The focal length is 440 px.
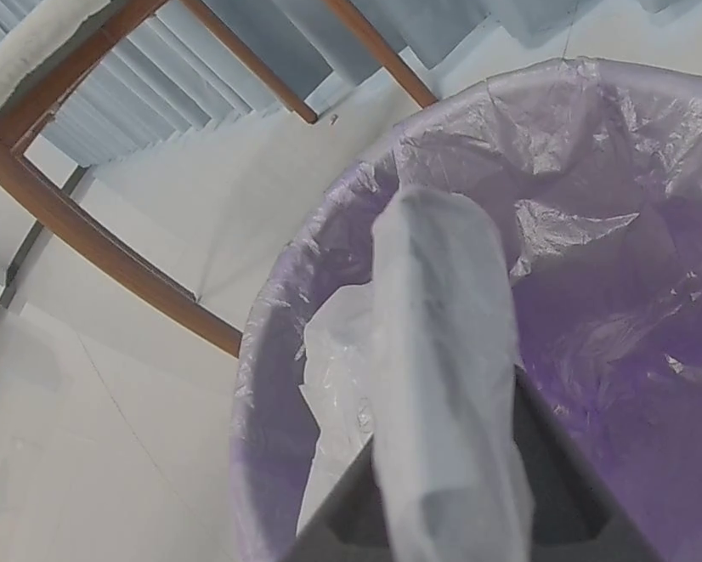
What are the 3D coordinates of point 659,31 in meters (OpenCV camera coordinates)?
(0.359, -0.284, 0.375)

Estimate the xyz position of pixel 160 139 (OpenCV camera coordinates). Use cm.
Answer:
(-77.2, -50.7, 167.4)

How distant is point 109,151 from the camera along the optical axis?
2320mm

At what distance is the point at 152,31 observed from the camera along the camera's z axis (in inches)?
38.20

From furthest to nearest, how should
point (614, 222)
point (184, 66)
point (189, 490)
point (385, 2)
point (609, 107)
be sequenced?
point (184, 66) > point (189, 490) > point (385, 2) > point (614, 222) > point (609, 107)

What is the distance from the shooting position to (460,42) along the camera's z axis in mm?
603

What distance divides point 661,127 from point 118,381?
105.8 cm

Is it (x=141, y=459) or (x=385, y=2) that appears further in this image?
(x=141, y=459)

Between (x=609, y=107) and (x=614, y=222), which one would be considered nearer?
(x=609, y=107)

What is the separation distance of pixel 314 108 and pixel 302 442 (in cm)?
83.1

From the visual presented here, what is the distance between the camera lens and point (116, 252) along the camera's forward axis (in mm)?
420

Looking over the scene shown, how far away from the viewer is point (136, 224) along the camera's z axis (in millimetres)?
1404

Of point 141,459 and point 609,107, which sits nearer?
point 609,107

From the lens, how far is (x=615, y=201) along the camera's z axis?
0.166m

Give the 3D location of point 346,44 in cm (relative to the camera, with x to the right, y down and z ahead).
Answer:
(-2.4, -40.5, 70.6)

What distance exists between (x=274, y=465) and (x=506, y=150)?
167mm

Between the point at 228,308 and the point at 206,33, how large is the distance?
0.568m

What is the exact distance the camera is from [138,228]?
1.375 metres

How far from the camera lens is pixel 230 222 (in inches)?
35.80

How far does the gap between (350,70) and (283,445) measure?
2.344 ft

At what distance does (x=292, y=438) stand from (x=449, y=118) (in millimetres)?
156

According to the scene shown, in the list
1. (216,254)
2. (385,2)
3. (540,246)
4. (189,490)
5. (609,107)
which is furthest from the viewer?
(216,254)

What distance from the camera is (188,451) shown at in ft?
2.172
